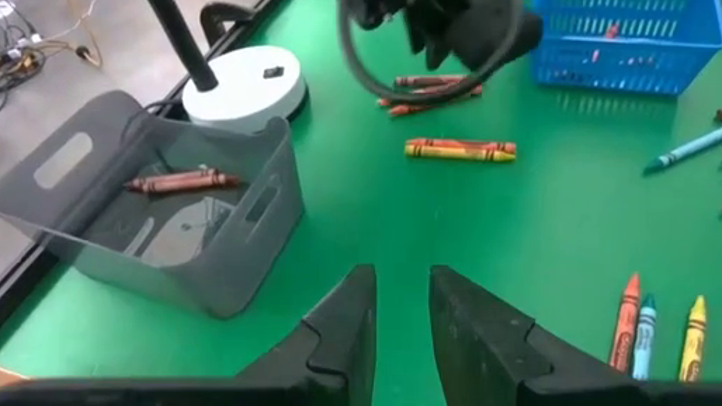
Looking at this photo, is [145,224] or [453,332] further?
[145,224]

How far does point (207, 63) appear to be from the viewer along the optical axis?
0.451 metres

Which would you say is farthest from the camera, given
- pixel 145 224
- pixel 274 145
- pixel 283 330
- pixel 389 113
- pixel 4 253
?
pixel 4 253

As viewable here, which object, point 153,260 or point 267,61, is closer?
point 153,260

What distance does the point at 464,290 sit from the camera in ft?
0.292

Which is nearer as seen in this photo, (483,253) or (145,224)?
(483,253)

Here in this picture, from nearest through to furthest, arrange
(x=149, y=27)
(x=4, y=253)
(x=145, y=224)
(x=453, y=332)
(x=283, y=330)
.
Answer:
(x=453, y=332) < (x=283, y=330) < (x=145, y=224) < (x=4, y=253) < (x=149, y=27)

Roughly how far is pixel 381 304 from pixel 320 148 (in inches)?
6.77

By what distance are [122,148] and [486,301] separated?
0.409 meters

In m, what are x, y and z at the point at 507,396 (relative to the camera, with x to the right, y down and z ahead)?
(0.020, 0.026, 0.062)

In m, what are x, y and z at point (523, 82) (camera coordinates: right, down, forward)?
(0.157, -0.117, 0.440)

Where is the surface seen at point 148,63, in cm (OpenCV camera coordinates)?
(-107.2, -70.0, 228.5)

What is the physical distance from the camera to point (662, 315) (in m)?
0.277

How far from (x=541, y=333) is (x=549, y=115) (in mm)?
375

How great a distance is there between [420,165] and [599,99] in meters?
0.176

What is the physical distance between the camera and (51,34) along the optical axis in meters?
2.656

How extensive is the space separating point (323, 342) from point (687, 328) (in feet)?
0.939

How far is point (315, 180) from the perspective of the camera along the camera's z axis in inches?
15.68

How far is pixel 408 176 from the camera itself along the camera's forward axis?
385 millimetres

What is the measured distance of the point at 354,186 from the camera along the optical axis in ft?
1.270

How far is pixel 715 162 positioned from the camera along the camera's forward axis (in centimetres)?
34.4

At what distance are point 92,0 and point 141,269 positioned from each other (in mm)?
3344

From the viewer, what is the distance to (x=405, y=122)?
429 mm
